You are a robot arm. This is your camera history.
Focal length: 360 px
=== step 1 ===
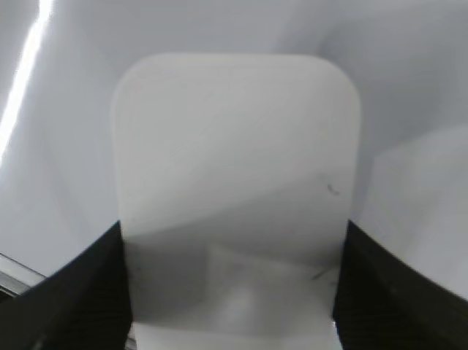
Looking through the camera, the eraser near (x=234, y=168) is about 9 cm away.
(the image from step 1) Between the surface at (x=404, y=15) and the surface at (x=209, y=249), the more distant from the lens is the surface at (x=404, y=15).
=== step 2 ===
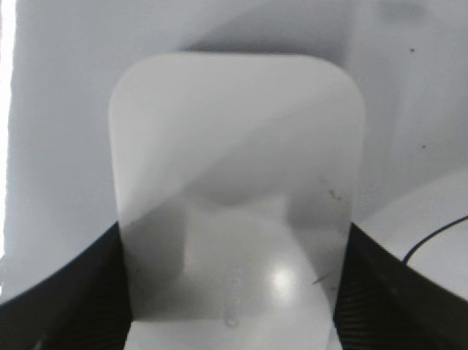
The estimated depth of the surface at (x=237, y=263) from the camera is 10 cm.
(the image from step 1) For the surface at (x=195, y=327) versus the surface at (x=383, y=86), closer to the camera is the surface at (x=195, y=327).
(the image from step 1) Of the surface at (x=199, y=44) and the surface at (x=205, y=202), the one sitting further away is the surface at (x=199, y=44).
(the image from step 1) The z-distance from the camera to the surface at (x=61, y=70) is 17 cm.
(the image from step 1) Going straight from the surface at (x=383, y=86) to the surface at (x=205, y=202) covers 10 cm.
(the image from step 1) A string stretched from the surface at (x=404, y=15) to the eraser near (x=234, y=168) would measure 10 cm.
